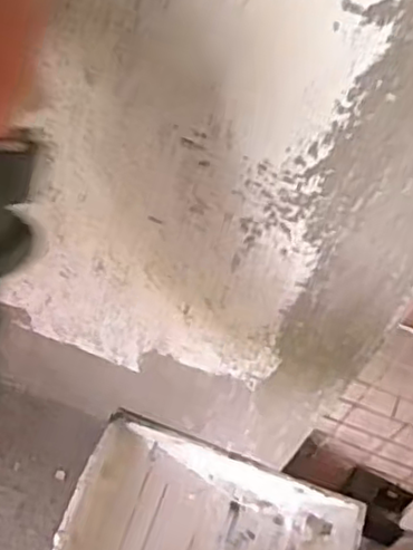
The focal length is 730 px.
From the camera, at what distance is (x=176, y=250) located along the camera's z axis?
1.875ft

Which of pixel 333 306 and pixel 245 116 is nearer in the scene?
pixel 245 116

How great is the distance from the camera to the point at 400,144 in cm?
41.0

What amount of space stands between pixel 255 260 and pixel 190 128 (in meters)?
0.122

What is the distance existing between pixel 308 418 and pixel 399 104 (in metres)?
0.416

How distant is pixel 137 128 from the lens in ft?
1.578

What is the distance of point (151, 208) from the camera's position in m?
0.543

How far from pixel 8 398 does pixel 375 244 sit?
0.615 m

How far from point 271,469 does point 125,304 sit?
0.331m

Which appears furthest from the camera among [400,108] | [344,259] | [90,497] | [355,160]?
[90,497]

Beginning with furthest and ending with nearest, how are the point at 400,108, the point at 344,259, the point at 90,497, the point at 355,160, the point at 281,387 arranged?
the point at 90,497, the point at 281,387, the point at 344,259, the point at 355,160, the point at 400,108

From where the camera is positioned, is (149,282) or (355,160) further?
(149,282)

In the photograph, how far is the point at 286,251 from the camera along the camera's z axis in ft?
1.711

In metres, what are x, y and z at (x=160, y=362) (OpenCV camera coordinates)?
(-0.054, 0.101, 0.834)

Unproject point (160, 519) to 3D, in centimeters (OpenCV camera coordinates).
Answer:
(-5.7, 30.0, 87.6)

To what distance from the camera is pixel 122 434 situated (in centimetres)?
88.8

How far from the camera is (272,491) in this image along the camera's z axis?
92.8cm

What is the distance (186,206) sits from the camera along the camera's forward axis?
20.73 inches

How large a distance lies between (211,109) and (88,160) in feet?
0.401

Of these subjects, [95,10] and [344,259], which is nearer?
[95,10]

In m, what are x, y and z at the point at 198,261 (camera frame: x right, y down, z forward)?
(-0.007, -0.009, 0.573)

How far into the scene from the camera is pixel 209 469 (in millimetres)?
923

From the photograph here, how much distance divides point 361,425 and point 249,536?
227 mm
